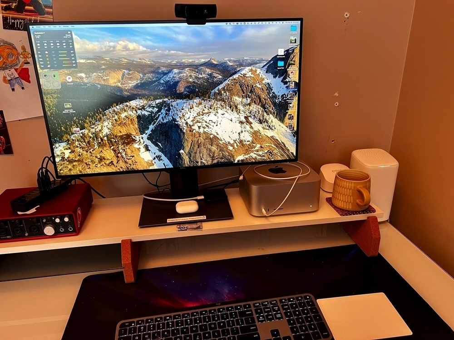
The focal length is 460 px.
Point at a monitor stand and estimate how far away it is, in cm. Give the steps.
Position in the image: (183, 191)
Edges: (141, 207), (227, 198)
Span in the image = sqrt((227 - 141)^2 + (207 - 198)^2) = 86 px
True span: about 21.0 cm
Distance from the camera = focal length * true span / span in the image = 460 * 21.0 / 86 = 112.3 cm
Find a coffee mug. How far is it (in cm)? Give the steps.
Position in the image: (352, 190)
Edges: (351, 169), (352, 211)
Span in the image = sqrt((352 - 351)^2 + (211 - 169)^2) = 42 px
True span: about 9.9 cm
Distance from the camera = focal length * true span / span in the image = 460 * 9.9 / 42 = 108.4 cm
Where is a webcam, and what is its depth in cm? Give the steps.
Position in the image: (195, 12)
Edges: (175, 12), (217, 13)
Span in the image = sqrt((217 - 175)^2 + (13 - 12)^2) = 42 px
True span: about 9.1 cm
Distance from the camera = focal length * true span / span in the image = 460 * 9.1 / 42 = 99.7 cm
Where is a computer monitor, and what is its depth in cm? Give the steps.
Position in the image: (168, 95)
Edges: (41, 97), (297, 93)
Span in the image = sqrt((297 - 41)^2 + (97 - 93)^2) = 256 px
True span: about 57.7 cm
Distance from the camera = focal length * true span / span in the image = 460 * 57.7 / 256 = 103.7 cm
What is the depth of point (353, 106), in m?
1.27
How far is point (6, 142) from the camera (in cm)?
116.8
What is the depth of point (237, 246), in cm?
115.6
